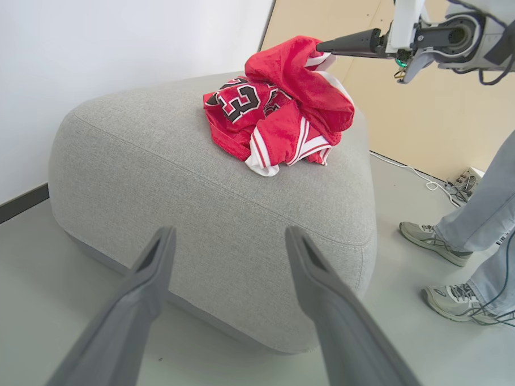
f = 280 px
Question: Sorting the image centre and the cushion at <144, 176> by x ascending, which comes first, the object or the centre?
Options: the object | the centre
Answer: the object

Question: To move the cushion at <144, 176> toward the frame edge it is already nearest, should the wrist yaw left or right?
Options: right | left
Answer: right

